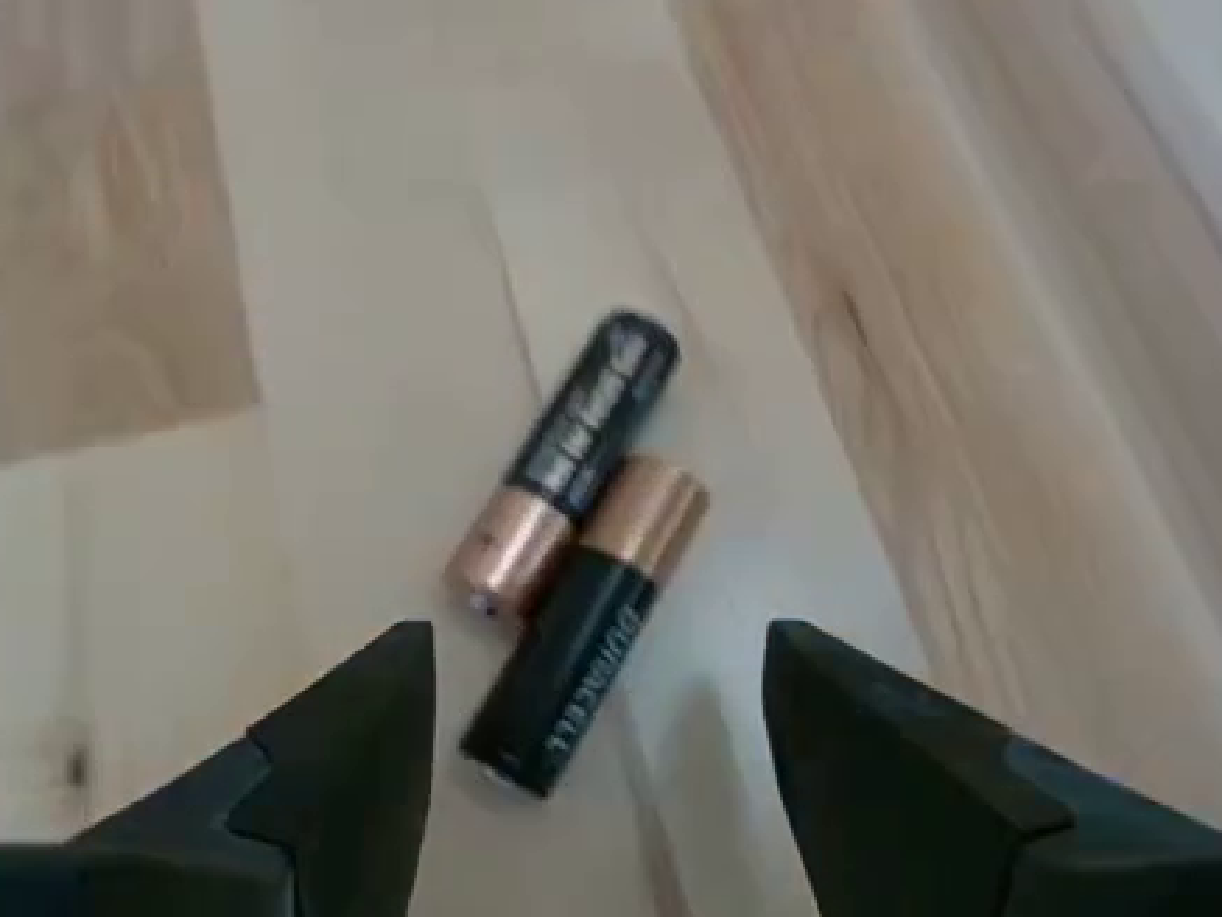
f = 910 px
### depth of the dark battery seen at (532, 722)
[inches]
Around 4.5 inches.

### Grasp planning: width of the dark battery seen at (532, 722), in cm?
Looks like 1.3 centimetres.

